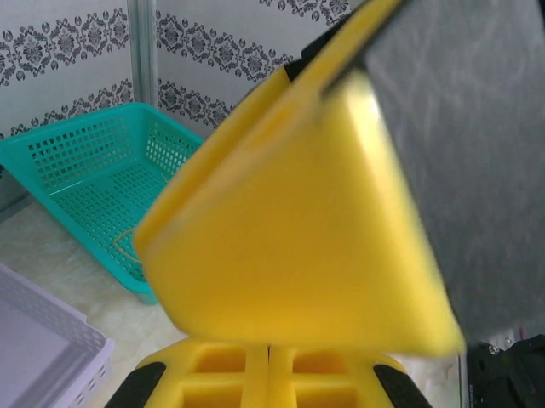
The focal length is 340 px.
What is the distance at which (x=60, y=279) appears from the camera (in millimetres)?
457

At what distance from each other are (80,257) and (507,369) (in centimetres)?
58.5

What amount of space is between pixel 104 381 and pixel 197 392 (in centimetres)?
39.9

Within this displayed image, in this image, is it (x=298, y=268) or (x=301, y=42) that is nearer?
(x=298, y=268)

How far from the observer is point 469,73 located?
0.04 meters

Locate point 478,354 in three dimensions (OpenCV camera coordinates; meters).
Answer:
(0.291, 0.204, 0.455)

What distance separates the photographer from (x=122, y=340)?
1.359 feet

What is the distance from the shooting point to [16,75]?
0.48 meters

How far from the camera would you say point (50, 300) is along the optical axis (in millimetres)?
351

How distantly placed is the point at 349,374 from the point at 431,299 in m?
0.03

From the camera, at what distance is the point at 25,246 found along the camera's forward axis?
0.48m

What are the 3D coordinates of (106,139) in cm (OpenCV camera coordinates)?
(-28.9, -12.1, 59.9)

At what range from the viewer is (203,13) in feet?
1.97

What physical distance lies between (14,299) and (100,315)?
99 mm

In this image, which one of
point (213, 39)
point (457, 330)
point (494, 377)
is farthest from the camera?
point (213, 39)

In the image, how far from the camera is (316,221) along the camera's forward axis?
0.125 feet

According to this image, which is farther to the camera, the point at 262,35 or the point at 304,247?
the point at 262,35

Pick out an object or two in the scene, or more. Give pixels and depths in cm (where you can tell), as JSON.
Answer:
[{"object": "thin tan wire", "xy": [121, 250]}, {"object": "teal basket", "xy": [59, 153], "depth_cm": 54.2}]
